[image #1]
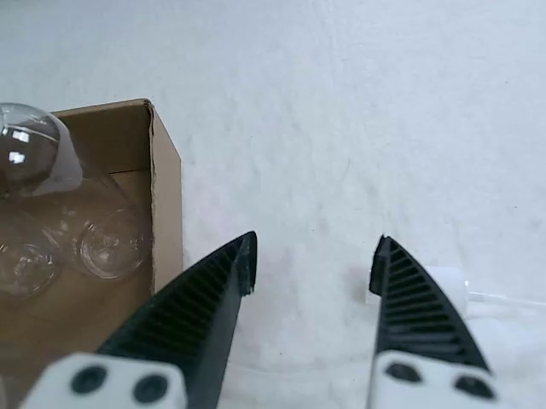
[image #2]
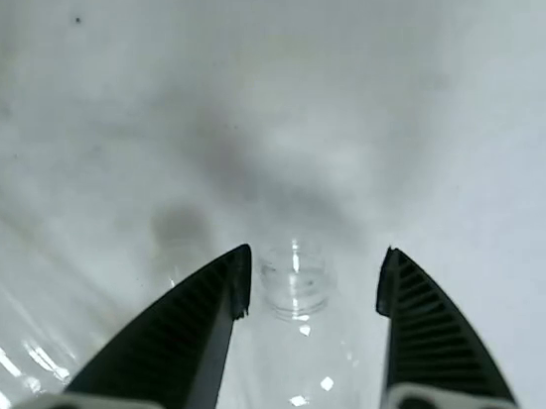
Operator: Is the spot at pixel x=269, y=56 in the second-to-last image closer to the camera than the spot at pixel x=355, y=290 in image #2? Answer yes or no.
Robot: no
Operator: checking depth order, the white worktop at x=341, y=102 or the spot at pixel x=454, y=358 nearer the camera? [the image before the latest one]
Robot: the spot at pixel x=454, y=358
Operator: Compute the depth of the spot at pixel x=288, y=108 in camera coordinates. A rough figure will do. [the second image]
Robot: 14 cm
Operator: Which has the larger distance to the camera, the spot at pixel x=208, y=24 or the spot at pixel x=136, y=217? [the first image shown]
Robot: the spot at pixel x=208, y=24
